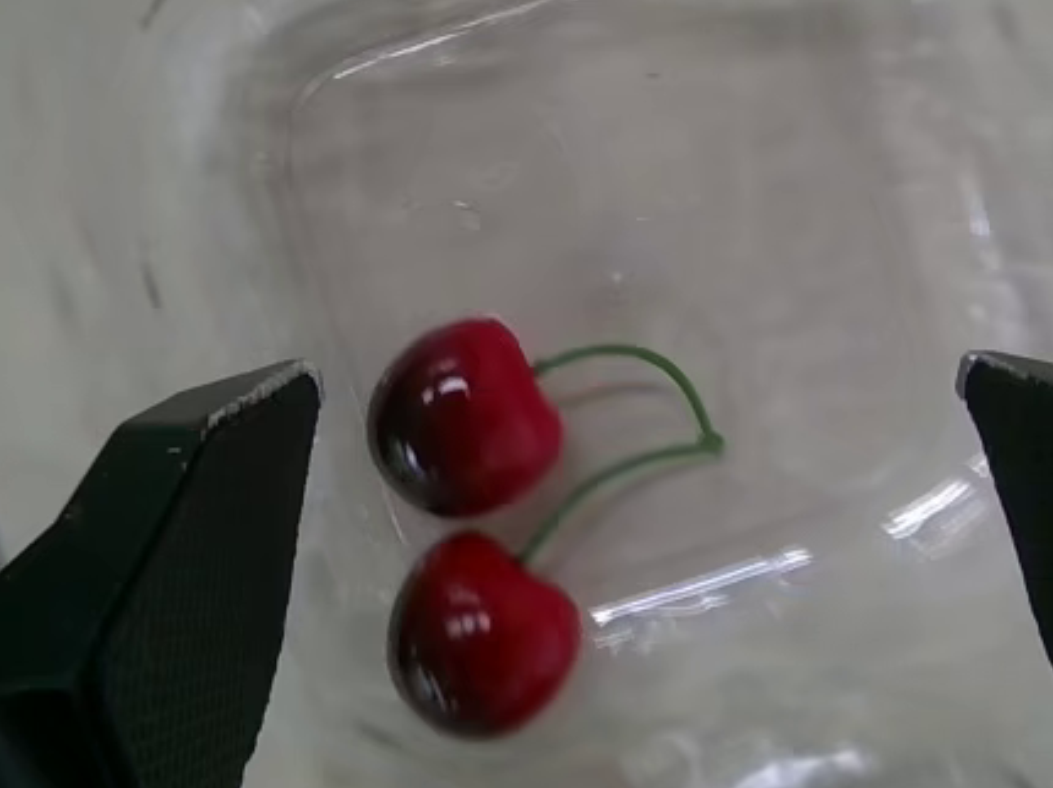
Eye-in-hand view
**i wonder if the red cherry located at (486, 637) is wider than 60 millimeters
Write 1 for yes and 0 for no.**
0

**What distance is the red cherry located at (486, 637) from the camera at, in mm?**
Estimated at 155 millimeters.

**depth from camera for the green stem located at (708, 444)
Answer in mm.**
174 millimeters.

